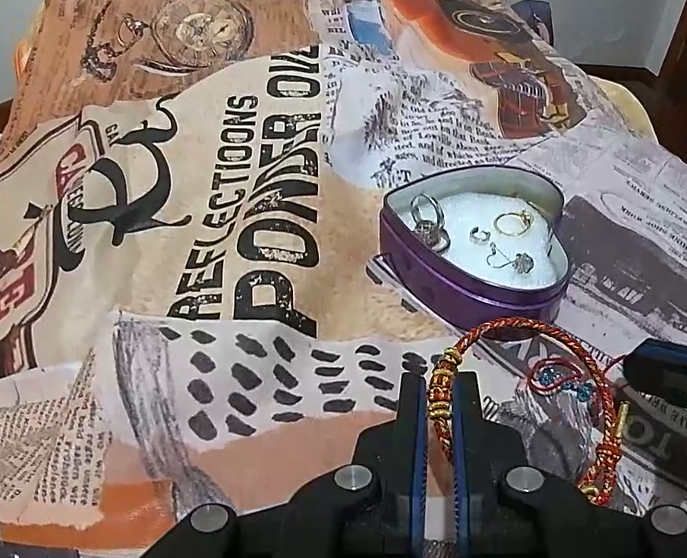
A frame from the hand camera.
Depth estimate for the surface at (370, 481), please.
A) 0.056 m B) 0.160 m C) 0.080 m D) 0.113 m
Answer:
C)
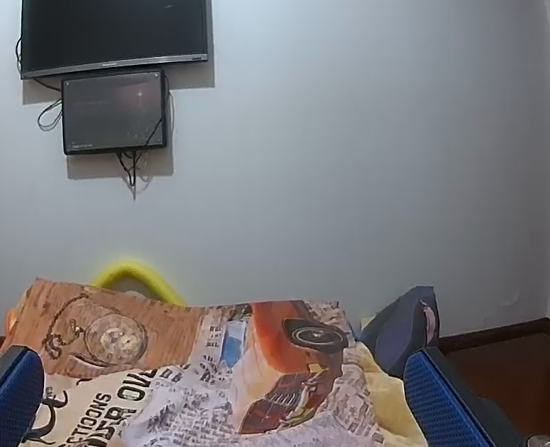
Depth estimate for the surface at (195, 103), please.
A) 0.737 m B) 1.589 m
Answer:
B)
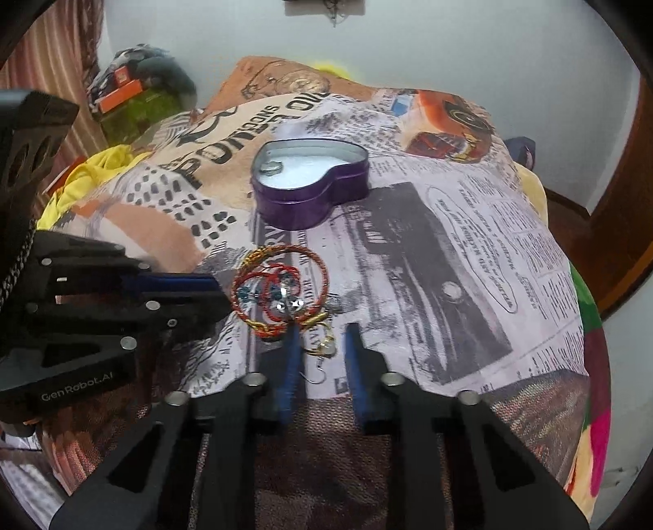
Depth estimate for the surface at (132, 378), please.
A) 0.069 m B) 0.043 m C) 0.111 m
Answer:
A)
